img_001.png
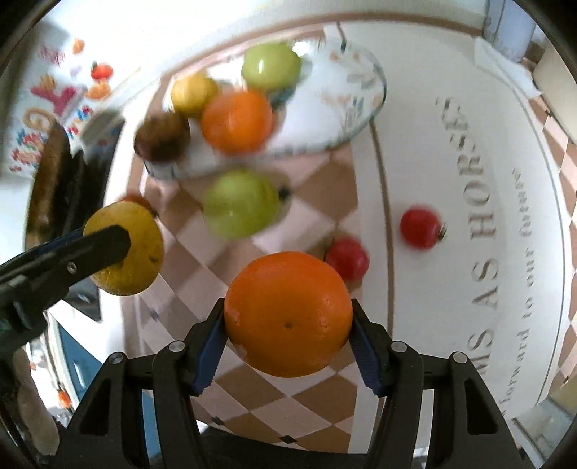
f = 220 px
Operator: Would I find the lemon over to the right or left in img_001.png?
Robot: left
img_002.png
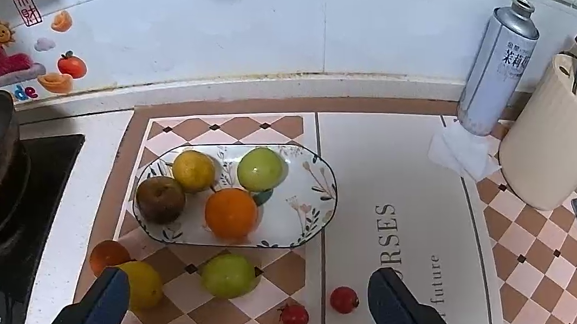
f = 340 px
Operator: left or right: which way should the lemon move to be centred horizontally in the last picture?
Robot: right
